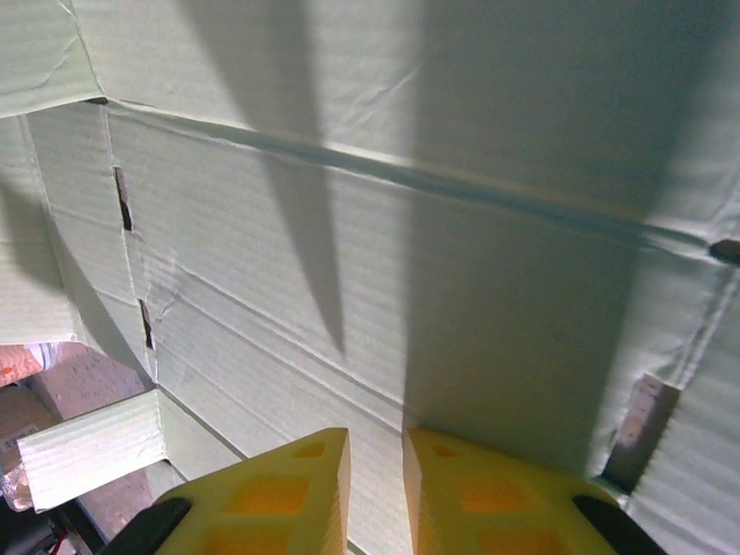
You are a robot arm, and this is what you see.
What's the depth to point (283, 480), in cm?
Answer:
7.1 cm
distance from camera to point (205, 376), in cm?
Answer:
14.1 cm
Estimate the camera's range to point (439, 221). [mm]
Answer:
71 mm
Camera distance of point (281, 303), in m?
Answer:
0.104 m
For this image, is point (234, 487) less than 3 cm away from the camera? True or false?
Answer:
false
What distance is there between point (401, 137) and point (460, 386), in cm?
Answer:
4.3 cm
